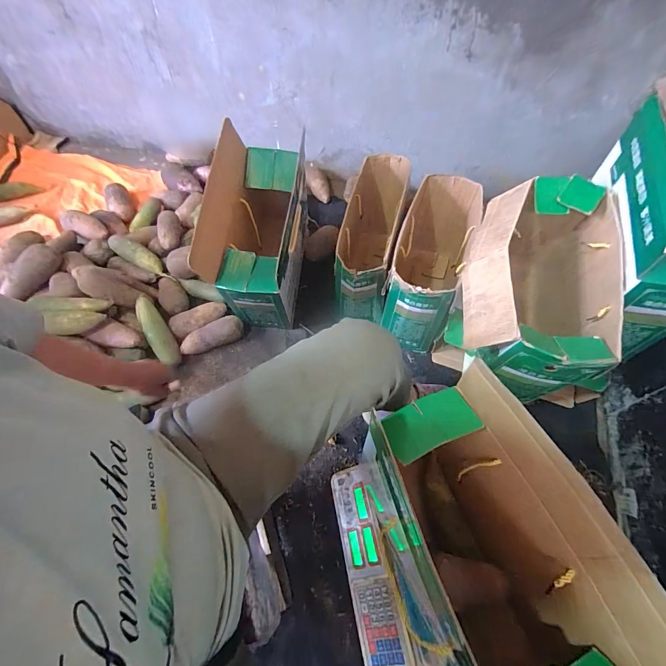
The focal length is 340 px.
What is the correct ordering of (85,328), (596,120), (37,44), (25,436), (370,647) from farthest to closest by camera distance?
1. (37,44)
2. (596,120)
3. (85,328)
4. (370,647)
5. (25,436)

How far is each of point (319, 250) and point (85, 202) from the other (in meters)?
0.841

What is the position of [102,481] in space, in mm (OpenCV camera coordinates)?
(-164, 106, 246)

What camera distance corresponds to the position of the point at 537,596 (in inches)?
17.55

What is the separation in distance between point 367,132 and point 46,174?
3.709ft

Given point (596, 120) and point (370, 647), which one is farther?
point (596, 120)

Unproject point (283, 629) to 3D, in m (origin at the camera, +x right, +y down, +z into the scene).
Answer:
(-0.089, 0.531, 0.616)

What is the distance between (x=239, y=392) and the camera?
1.436 feet

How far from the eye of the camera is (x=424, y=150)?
3.583 feet

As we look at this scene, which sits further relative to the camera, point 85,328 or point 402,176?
point 402,176

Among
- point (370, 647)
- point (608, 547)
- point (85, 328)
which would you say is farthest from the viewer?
point (85, 328)

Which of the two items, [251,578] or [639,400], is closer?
[251,578]

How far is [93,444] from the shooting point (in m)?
0.252

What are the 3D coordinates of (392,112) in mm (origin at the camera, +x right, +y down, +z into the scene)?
(179, -659, 1023)

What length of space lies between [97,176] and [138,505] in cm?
135.7

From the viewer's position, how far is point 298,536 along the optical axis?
0.694 meters

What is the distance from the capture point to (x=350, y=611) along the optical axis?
632 mm

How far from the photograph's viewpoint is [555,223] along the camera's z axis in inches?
27.77

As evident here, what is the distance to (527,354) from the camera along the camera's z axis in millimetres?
539

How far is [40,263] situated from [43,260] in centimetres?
1.2

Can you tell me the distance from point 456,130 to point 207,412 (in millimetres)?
1060

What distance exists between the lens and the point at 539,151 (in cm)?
98.3

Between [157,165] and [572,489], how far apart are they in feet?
4.881
